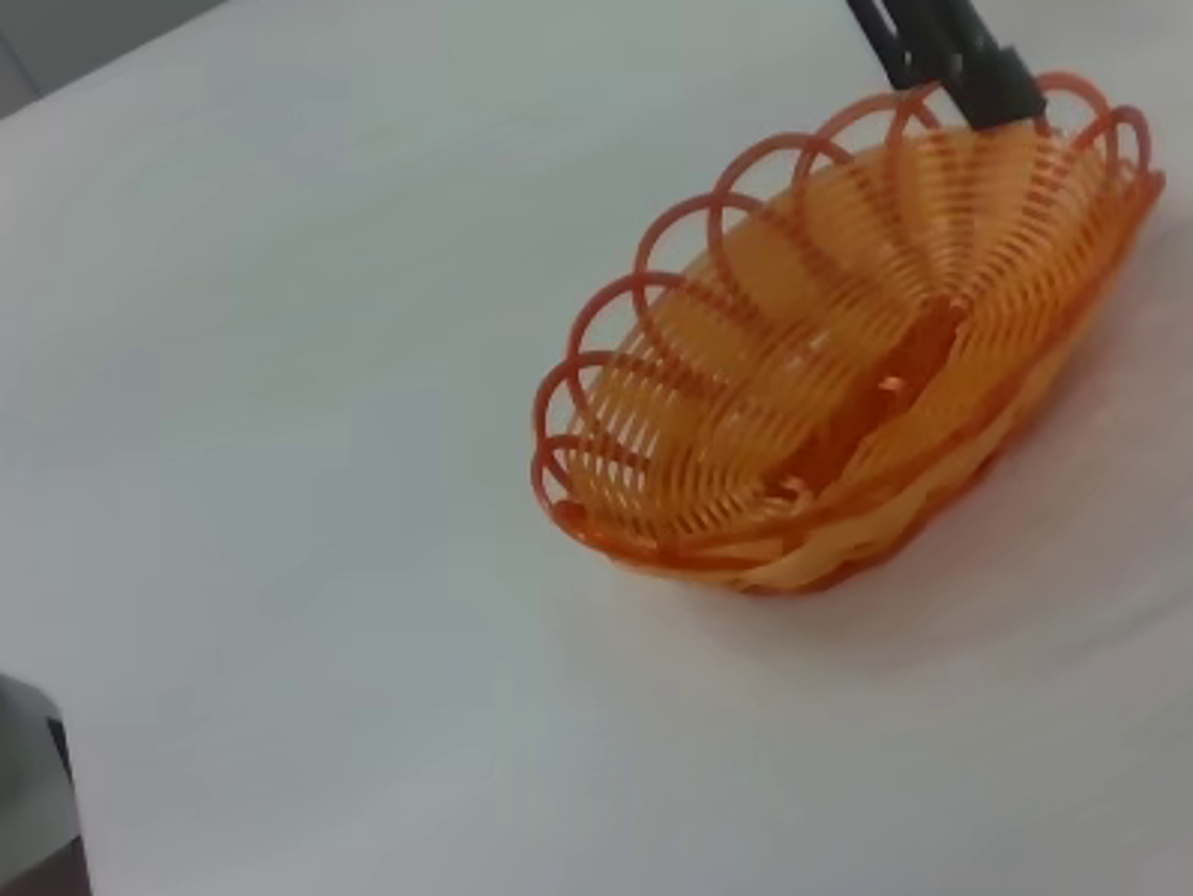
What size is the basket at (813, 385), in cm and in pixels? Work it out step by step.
Real span ≈ 15.4 cm
Edges: (642, 568), (996, 130)
Span in the image = √((996 − 642)² + (568 − 130)²) = 563 px
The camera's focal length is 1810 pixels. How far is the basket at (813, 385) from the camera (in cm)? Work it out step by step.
Distance = focal length × real span / span in the image = 1810 × 15.4 / 563 = 49.5 cm
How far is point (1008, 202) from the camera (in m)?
0.491
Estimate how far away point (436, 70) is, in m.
0.733
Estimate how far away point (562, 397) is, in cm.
53.4
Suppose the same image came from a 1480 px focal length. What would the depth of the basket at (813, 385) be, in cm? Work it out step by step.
Distance = focal length × real span / span in the image = 1480 × 15.4 / 563 = 40.5 cm
